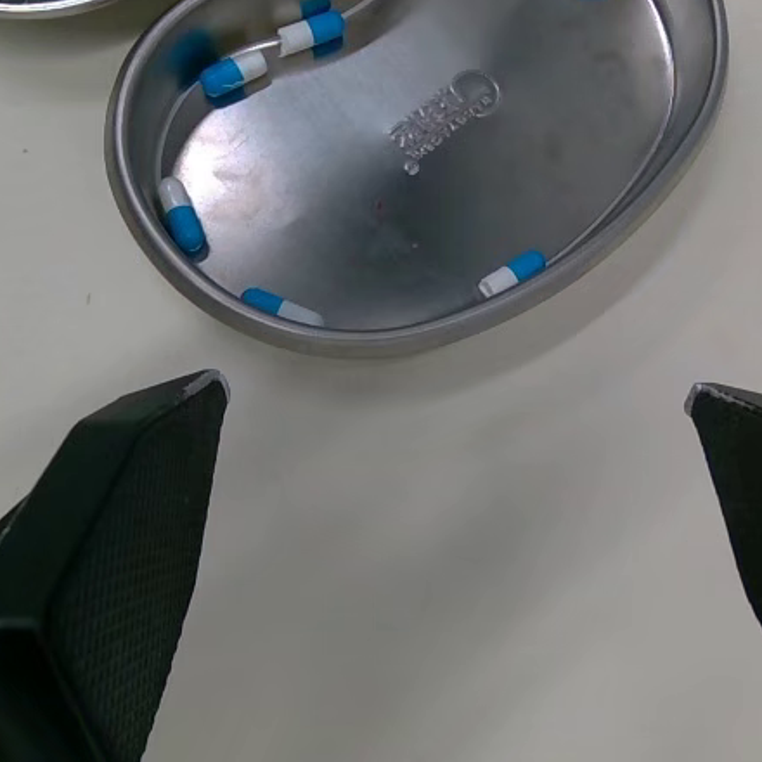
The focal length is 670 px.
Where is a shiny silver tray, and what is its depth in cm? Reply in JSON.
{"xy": [596, 87], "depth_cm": 19.9}
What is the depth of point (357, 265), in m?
0.180
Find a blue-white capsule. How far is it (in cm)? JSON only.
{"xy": [262, 300], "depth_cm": 16.8}
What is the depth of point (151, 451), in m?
0.071
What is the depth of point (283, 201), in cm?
18.1
